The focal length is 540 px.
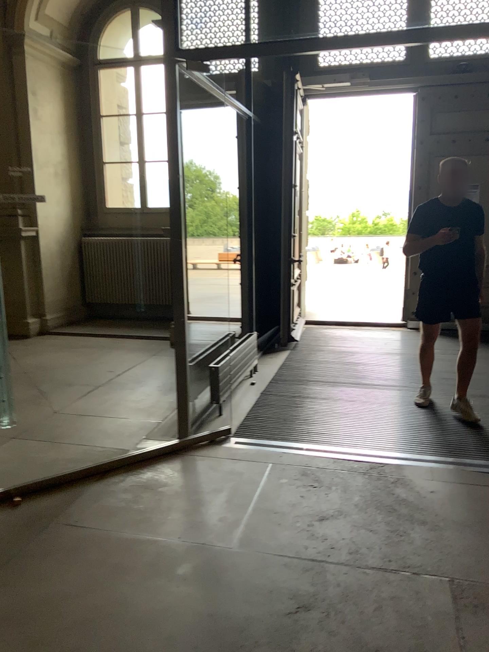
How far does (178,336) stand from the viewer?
3385 millimetres

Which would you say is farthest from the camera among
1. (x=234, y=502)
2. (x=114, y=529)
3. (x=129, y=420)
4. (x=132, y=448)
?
(x=129, y=420)

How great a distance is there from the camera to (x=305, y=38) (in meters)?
2.94

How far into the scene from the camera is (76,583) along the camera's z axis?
2.13 m

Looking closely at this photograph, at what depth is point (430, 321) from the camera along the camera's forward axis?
13.0 feet

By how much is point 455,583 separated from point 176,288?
2.15 m

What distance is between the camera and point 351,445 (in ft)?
11.1

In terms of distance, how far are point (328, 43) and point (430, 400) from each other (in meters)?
2.63

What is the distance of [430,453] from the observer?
3.26m

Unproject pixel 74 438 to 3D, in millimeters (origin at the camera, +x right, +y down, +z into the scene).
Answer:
(-1122, 745, 3531)

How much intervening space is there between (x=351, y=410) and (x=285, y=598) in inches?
82.6

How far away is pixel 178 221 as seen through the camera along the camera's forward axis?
324cm

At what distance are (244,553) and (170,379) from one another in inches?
99.3

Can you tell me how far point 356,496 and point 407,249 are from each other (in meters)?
1.88

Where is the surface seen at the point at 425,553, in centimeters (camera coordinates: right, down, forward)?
(77, 98, 231)

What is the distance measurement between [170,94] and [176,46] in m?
0.27

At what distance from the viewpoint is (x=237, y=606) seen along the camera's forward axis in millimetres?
1999

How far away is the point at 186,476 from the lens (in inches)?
119

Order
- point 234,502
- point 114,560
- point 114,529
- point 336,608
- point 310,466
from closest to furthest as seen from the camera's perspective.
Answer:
point 336,608
point 114,560
point 114,529
point 234,502
point 310,466

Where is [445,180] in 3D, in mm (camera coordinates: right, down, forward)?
(1347, -964, 3633)

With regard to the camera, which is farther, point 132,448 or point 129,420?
point 129,420

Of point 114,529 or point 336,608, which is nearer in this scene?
point 336,608

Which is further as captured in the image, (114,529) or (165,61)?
(165,61)
